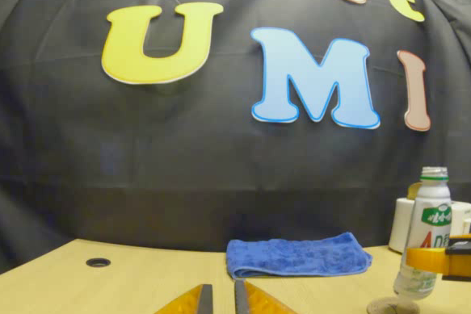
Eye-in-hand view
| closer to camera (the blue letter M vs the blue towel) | The blue towel. |
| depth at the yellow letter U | 62.4cm. |
